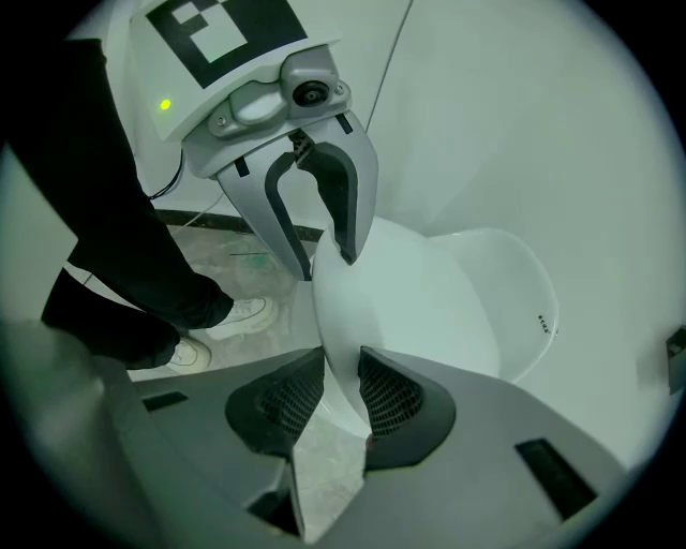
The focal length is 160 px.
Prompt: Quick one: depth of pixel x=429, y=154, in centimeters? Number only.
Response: 50.6

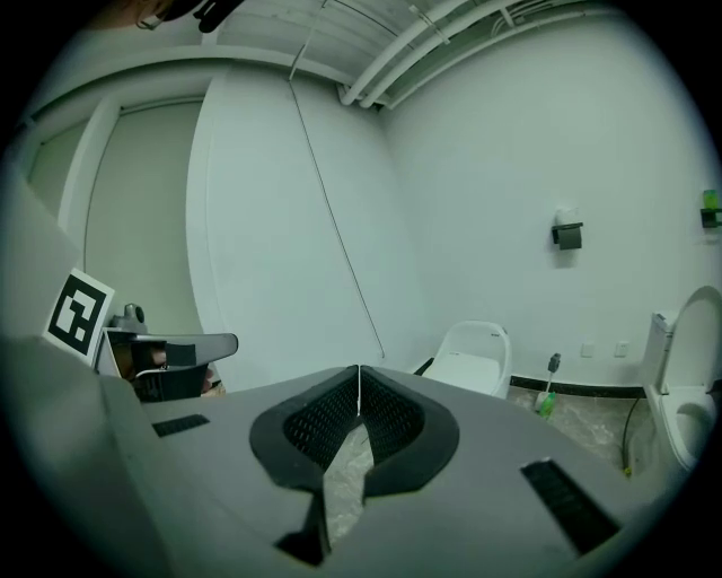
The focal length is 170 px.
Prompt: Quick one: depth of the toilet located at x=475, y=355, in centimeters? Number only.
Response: 86.3

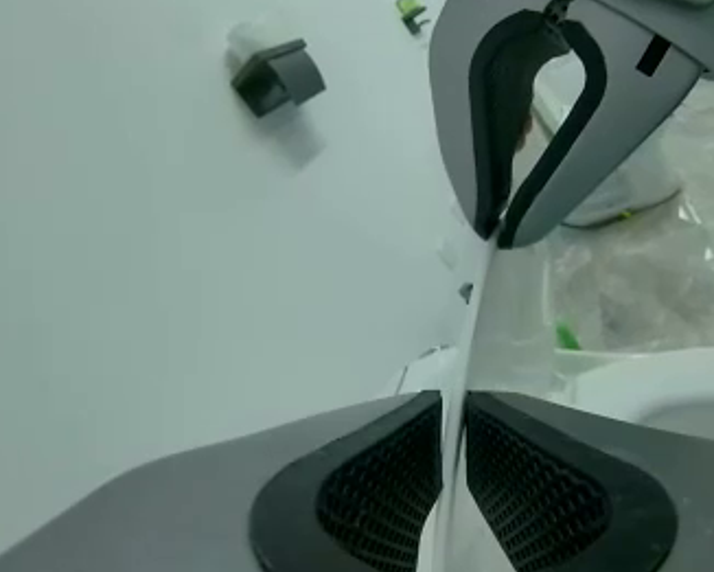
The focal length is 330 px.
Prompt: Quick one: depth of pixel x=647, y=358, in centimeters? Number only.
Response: 35.3

